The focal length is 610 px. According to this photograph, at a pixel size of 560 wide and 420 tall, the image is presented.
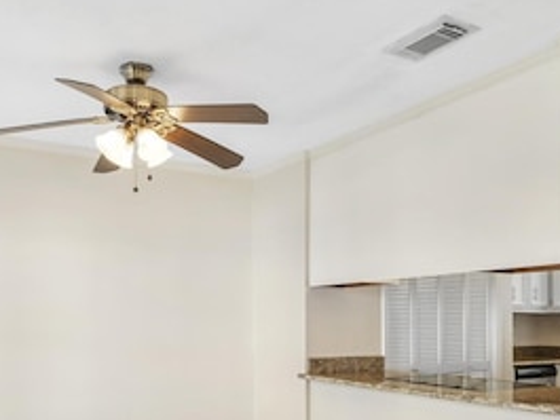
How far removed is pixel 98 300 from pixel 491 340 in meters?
2.61

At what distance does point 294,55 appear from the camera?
9.11 feet

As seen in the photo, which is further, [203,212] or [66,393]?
[203,212]

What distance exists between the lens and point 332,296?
168 inches

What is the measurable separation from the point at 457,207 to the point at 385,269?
0.58 m

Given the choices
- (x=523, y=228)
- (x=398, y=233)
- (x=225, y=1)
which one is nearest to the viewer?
(x=225, y=1)

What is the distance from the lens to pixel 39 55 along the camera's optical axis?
265 centimetres

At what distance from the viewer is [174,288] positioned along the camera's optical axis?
426 centimetres

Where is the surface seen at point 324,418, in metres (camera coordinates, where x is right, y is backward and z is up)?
(0.28, -3.84, -1.37)

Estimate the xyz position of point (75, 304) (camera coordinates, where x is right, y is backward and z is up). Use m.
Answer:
(-1.36, -3.83, -0.63)

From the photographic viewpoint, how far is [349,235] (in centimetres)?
381

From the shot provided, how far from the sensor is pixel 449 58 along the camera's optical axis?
285 centimetres

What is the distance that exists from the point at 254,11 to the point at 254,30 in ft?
0.47

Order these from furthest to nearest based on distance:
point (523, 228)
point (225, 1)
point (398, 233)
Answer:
point (398, 233) > point (523, 228) > point (225, 1)

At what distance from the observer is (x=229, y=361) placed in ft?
14.5

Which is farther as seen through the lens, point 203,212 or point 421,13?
point 203,212

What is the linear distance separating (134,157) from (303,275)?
5.99ft

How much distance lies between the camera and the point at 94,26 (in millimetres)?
2422

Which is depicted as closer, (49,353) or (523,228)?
(523,228)

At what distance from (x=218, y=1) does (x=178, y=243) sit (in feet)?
7.57

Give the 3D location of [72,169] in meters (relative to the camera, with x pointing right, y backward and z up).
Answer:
(-1.38, -3.97, 0.25)

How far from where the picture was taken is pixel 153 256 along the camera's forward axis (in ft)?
13.8

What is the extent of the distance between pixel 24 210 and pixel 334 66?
7.04ft
